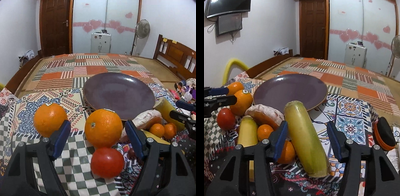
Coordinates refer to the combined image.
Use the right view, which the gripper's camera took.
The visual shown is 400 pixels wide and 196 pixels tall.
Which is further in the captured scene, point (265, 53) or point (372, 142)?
point (265, 53)

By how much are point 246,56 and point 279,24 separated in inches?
43.98

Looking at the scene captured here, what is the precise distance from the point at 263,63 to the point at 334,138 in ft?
3.34

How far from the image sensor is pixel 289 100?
0.24 meters

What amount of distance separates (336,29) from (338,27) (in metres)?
0.07

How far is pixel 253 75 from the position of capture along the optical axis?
81.3 centimetres

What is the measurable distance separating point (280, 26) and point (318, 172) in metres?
2.44

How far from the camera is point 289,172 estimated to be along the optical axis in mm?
109

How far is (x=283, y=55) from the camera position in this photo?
46.64 inches

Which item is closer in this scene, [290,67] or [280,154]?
[280,154]

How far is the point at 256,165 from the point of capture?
46 mm

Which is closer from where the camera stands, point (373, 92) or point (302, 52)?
point (373, 92)

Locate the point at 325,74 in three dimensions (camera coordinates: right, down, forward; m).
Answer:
(0.208, -0.209, 0.819)

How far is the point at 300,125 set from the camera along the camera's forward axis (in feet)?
0.40

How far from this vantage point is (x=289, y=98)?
246mm

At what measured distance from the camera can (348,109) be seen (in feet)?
0.69

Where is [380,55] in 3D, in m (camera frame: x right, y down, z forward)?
(1.593, -0.893, 1.309)
